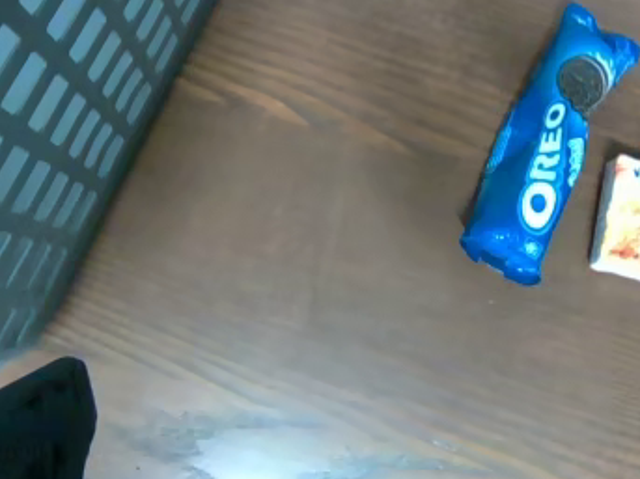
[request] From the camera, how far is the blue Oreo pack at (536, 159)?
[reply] 39 cm.
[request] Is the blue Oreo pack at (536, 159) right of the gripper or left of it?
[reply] Right.
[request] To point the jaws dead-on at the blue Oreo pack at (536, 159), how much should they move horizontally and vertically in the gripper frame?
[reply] 10 cm right; 9 cm down.
